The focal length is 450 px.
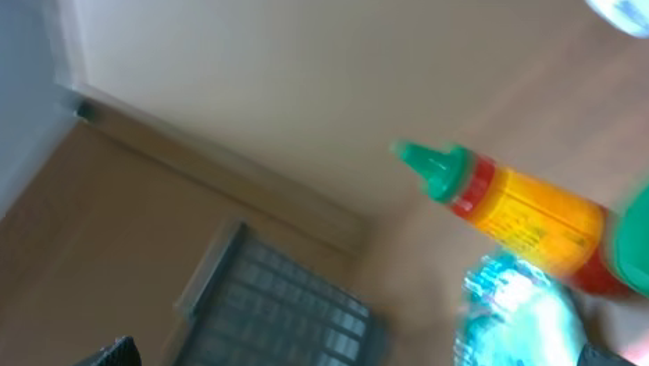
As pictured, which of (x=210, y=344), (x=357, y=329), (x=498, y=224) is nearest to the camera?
(x=498, y=224)

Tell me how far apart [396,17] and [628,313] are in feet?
1.706

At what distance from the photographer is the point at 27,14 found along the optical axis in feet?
3.030

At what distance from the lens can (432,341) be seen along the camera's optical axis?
53.2 centimetres

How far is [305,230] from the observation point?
1132mm

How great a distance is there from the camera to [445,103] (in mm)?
771

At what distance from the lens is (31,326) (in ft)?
3.014

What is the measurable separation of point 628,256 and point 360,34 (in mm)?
591

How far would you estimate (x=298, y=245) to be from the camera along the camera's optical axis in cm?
111.3

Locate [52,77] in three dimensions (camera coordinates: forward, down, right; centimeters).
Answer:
(105.6, -23.5, -60.6)

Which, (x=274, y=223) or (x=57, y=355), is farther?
(x=274, y=223)

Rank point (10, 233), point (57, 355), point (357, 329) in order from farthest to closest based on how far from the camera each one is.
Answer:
point (10, 233), point (57, 355), point (357, 329)

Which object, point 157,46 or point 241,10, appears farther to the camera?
point 157,46

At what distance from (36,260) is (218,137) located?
18.18 inches

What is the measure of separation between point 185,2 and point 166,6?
0.050 metres

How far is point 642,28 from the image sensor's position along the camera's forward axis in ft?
1.301

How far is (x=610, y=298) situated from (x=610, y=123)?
180mm

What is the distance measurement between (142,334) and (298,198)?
1.535 feet

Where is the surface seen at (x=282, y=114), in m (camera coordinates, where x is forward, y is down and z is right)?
(0.962, -0.142, -0.085)

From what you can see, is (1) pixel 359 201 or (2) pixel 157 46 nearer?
(2) pixel 157 46

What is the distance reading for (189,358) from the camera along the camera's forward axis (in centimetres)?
55.4

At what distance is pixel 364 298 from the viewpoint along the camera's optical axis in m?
0.897

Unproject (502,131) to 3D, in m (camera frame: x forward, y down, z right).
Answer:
(0.631, -0.074, 0.255)
